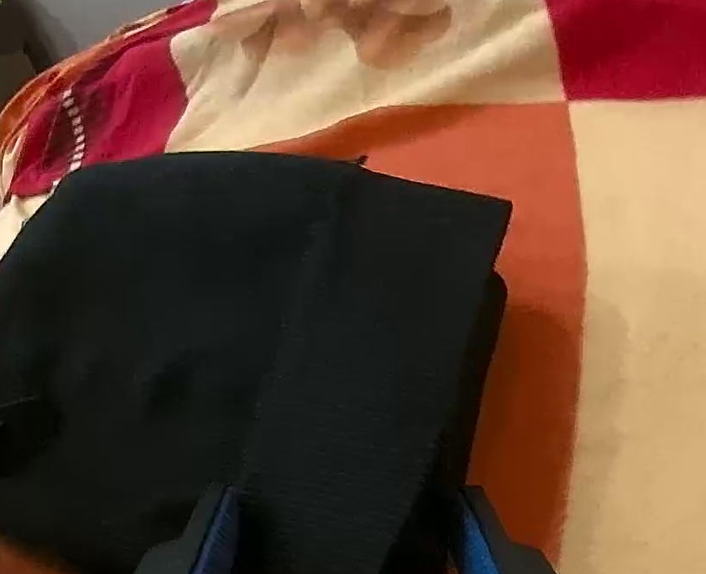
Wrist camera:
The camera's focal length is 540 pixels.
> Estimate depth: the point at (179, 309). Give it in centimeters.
15.5 cm.
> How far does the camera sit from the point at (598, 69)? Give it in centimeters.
I'd estimate 24.6 cm.
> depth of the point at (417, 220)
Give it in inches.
That's 5.8 in.
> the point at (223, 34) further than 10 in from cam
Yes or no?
yes
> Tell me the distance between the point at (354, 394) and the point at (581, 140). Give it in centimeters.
About 18.3 cm, straight-line.
